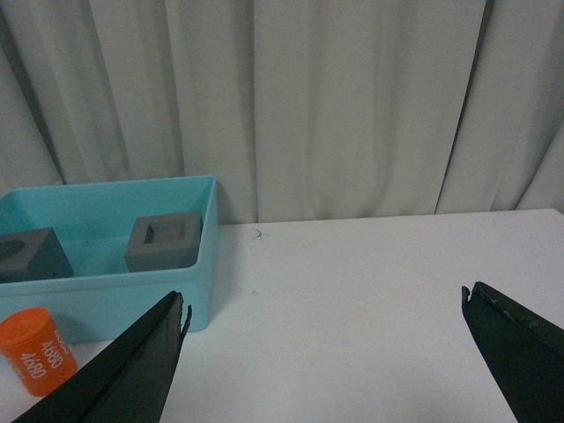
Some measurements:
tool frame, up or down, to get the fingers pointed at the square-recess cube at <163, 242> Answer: down
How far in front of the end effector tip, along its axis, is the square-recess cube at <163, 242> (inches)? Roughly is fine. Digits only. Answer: 11
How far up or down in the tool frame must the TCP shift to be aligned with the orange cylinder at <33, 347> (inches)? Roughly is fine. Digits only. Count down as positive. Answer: 8
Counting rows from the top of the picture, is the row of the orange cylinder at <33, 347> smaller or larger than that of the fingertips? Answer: larger
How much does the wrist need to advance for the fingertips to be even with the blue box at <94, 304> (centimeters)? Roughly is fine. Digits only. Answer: 20
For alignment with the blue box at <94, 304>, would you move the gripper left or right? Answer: left
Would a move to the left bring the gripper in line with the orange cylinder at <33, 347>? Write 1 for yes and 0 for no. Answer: 1
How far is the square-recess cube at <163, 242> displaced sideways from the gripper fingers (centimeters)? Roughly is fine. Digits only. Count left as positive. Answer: 16
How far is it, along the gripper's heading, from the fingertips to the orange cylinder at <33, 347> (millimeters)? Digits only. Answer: 141
